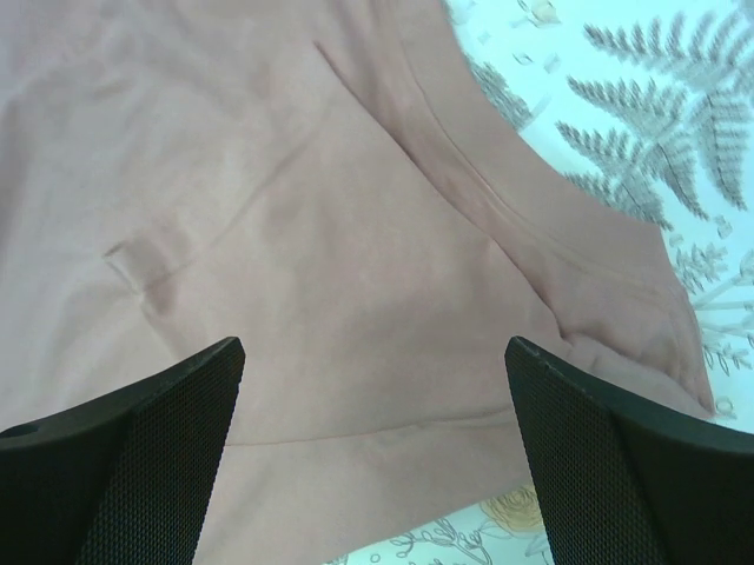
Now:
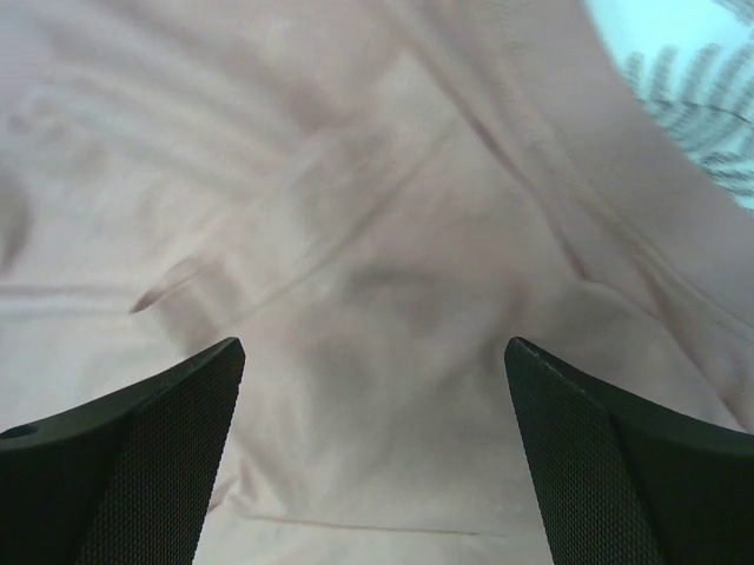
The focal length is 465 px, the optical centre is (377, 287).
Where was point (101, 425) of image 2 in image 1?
on the gripper
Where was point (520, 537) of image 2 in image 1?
hidden
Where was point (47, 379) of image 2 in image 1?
[91, 327]
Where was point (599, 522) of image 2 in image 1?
on the gripper
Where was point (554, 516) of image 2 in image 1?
on the gripper
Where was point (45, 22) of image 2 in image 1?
out of view
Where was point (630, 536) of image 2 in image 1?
on the gripper
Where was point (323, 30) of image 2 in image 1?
out of view
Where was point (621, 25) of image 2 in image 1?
out of view
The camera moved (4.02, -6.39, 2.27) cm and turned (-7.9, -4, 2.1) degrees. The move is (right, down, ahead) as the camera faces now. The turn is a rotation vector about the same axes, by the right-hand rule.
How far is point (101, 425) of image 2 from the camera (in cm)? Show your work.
In image 1: it moves with the camera, so can't triangulate
Depth by eye ~ 7.8 cm
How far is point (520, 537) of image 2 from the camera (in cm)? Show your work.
In image 1: hidden, so can't triangulate
Depth by eye ~ 19.2 cm
